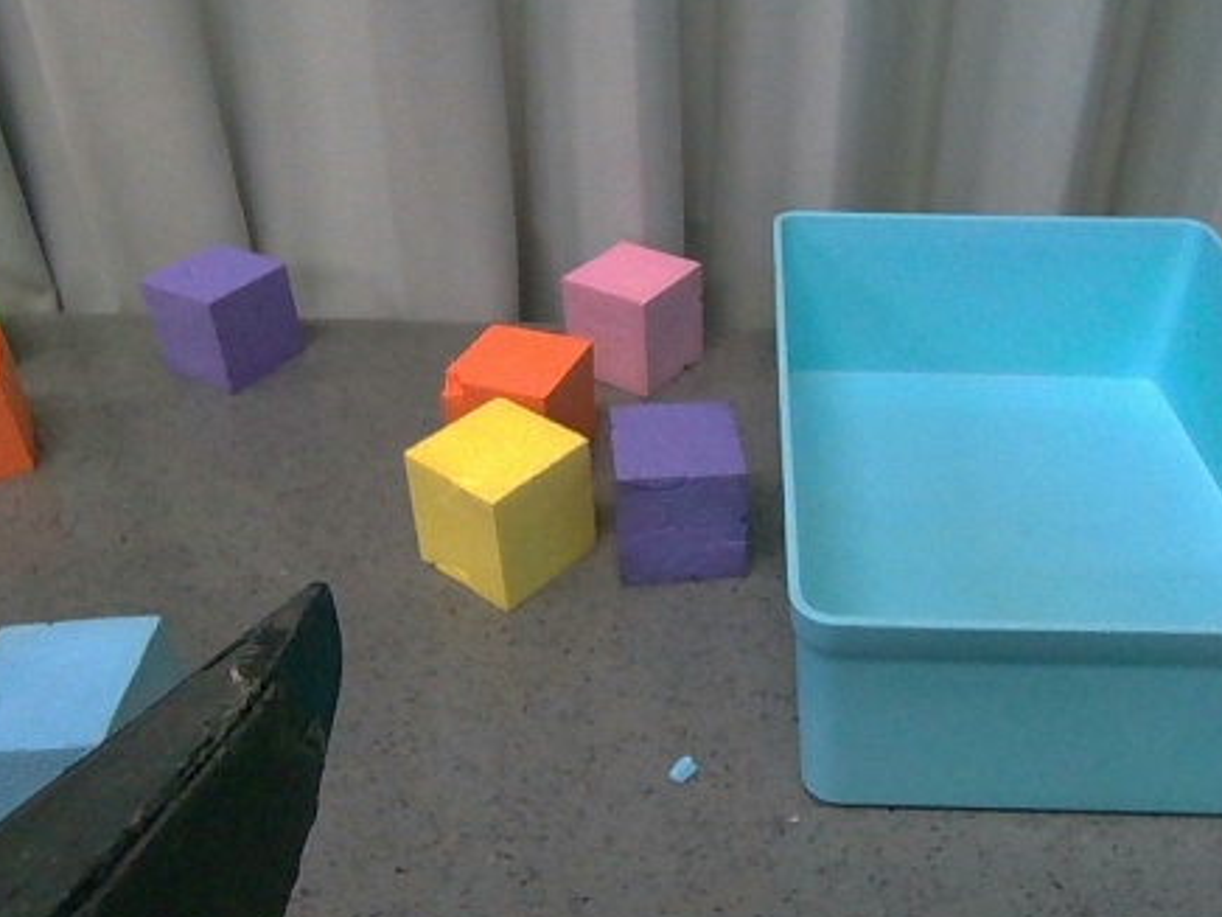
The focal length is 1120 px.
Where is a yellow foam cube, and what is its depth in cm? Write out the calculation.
Position in the image: (500, 478)
Edge pixels: (455, 425), (556, 576)
Size in the image = sqrt((556 - 455)^2 + (576 - 425)^2) = 182 px
Physical size ≈ 8.3 cm
Distance from the camera = focal length * physical size / size in the image = 1120 * 8.3 / 182 = 51.1 cm
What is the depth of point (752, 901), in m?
0.374
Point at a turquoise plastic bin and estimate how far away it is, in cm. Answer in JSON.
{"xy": [1066, 441], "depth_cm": 60.5}
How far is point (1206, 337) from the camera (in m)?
0.594
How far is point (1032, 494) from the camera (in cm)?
56.3
